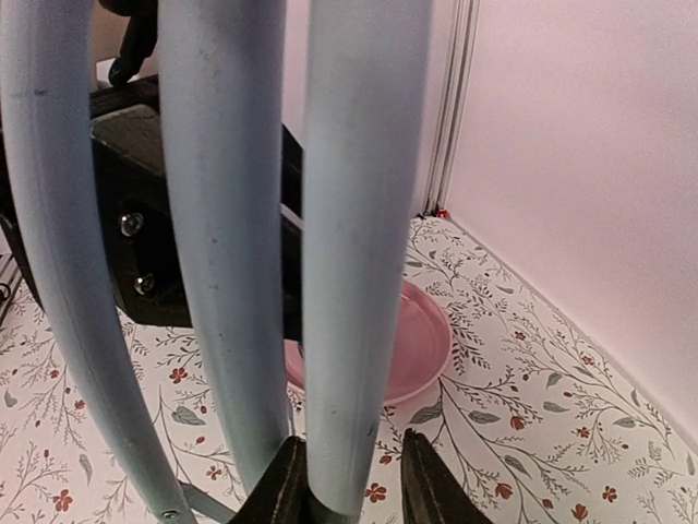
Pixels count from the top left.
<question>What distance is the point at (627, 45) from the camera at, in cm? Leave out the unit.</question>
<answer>30.2</answer>
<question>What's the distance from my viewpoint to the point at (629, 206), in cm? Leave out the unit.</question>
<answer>35.4</answer>
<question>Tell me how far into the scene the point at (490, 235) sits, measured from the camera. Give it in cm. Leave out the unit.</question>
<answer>59.5</answer>
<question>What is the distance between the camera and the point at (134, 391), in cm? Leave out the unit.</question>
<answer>6.4</answer>
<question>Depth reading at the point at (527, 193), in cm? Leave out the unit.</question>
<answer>50.5</answer>
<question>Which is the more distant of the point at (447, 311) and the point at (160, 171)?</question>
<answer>point at (447, 311)</answer>
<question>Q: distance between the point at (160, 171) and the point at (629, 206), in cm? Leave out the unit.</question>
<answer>47.0</answer>
